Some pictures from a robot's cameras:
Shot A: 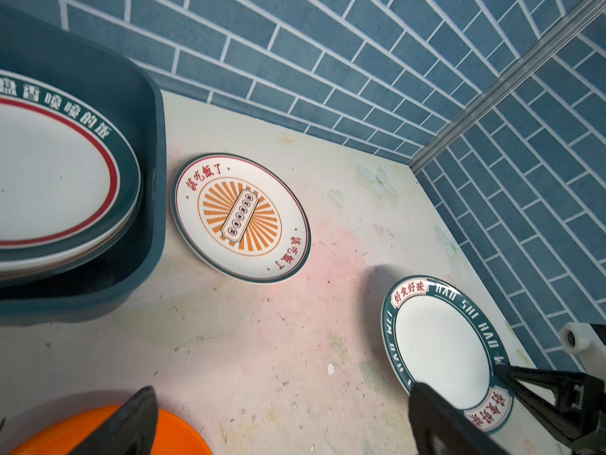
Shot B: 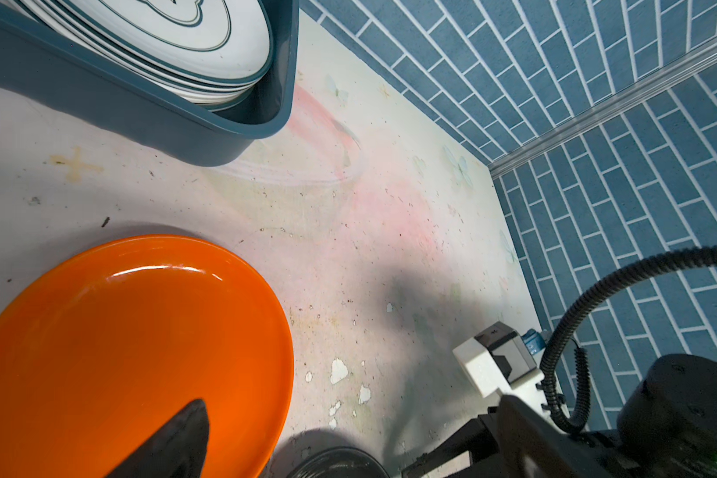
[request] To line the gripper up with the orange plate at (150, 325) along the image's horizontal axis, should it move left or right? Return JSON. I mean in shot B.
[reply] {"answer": "left"}
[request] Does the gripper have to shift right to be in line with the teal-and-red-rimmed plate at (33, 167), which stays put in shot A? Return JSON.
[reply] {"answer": false}
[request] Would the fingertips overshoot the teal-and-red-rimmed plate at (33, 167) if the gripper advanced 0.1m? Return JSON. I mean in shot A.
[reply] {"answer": false}
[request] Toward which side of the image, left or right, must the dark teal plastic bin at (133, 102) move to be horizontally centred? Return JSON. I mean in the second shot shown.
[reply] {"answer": "right"}
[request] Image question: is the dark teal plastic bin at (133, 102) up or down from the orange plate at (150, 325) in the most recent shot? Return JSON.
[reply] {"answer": "up"}
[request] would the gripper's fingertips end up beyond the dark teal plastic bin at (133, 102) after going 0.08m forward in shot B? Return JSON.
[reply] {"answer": false}
